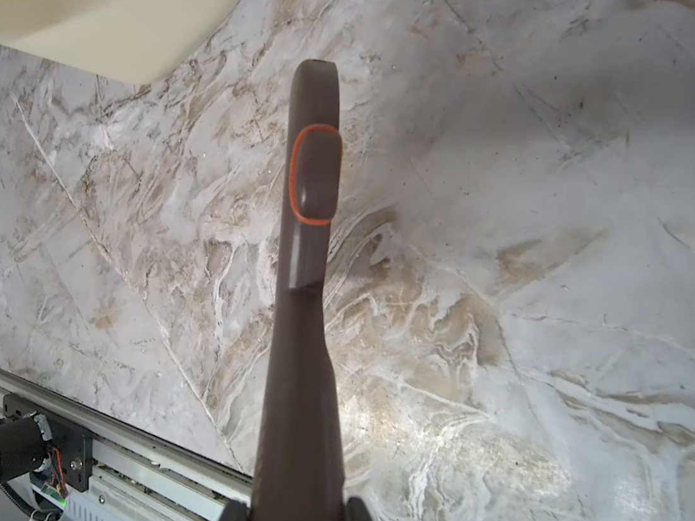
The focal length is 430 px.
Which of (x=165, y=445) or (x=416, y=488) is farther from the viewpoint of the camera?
(x=165, y=445)

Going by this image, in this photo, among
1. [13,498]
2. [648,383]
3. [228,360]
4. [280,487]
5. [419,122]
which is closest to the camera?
[280,487]

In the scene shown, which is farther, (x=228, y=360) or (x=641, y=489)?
(x=228, y=360)

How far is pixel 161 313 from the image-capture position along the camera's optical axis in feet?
1.346

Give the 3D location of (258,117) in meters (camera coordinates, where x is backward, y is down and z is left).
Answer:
(-0.356, -0.111, 0.077)

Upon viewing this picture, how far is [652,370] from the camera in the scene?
0.247 metres

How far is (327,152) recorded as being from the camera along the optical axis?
0.140m

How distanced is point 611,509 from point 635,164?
0.178 meters

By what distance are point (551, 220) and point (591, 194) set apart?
0.074ft

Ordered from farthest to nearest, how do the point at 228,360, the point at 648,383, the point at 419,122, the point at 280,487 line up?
the point at 228,360 > the point at 419,122 > the point at 648,383 > the point at 280,487

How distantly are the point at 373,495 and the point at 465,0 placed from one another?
1.052 feet

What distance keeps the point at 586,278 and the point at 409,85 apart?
0.157m

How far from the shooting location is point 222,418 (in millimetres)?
378

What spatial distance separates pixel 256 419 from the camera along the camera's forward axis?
360mm

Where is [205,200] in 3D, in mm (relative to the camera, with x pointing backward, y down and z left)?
(-383, -51, 132)

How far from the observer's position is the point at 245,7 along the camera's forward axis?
360mm

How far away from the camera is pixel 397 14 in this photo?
0.305 m

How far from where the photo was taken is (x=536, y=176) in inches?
10.62

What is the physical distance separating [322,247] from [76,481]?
0.508m

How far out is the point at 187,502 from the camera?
1.313 ft

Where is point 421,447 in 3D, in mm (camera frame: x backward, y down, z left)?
(-300, 121, -49)

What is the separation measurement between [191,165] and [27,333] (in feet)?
1.195
